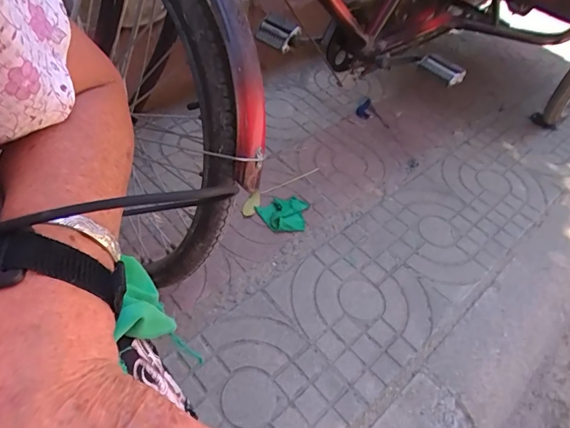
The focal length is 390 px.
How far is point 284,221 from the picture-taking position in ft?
2.827

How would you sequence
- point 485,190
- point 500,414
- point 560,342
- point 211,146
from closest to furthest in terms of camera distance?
point 211,146 → point 500,414 → point 560,342 → point 485,190

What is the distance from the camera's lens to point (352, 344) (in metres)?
0.737

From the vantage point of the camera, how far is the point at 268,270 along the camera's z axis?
82.1 centimetres

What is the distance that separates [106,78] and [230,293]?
550 mm

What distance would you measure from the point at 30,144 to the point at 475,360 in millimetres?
796

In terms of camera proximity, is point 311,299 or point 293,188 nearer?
point 311,299

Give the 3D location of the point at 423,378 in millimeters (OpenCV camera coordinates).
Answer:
(254, 302, 713)

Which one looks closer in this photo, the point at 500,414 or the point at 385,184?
the point at 500,414

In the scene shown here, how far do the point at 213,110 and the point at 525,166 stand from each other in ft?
3.229

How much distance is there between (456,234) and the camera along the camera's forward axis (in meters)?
0.934

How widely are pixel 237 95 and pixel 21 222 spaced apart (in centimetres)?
31.9

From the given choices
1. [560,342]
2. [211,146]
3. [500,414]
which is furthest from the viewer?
[560,342]

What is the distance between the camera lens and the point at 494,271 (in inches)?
34.83

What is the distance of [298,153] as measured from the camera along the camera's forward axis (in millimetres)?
1041

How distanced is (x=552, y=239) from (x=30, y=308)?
108.7 centimetres

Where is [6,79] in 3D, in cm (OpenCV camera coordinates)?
(-14.1, -6.8, 19.7)

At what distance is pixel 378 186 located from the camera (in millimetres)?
1001

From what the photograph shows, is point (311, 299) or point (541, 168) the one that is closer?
point (311, 299)

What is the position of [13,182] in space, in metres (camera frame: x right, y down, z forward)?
(-0.158, -0.018, 0.226)

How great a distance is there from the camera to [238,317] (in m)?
0.743

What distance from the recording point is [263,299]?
2.549ft

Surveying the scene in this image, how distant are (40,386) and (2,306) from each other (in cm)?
4.0
